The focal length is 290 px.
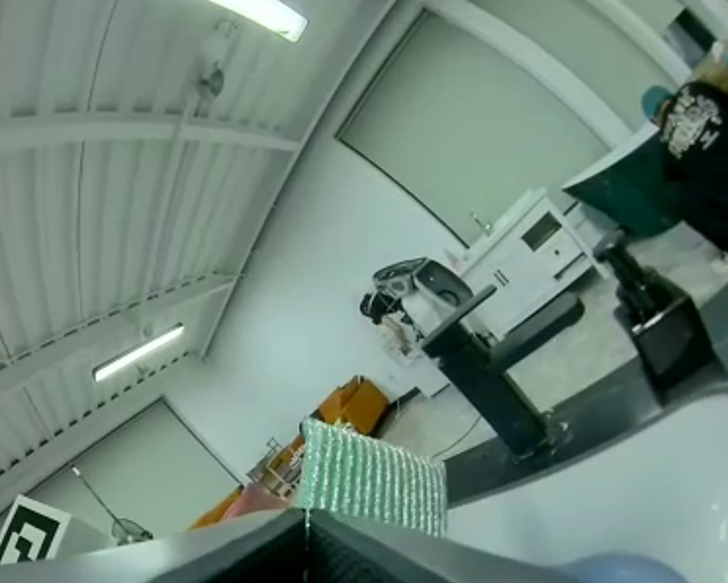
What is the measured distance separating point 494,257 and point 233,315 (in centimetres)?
347.5

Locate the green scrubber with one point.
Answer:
[372,480]

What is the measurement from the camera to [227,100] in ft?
6.641

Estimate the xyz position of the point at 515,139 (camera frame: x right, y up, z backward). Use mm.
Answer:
(1316, 1335, -2491)

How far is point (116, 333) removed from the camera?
2.199m

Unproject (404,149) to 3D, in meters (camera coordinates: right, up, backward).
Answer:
(0.405, 1.357, -2.875)

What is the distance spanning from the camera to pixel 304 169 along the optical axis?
321.2 centimetres

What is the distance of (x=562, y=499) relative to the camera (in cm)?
23.6

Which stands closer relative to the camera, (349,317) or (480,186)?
(480,186)

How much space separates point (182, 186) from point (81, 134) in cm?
112.5

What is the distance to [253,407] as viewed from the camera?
14.630 ft

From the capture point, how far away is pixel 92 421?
2.751 m

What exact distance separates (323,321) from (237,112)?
235.5cm

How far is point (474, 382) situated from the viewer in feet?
0.986

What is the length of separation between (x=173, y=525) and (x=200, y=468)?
0.956 m

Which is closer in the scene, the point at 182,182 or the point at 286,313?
the point at 182,182

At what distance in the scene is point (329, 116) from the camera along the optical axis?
2.973 metres
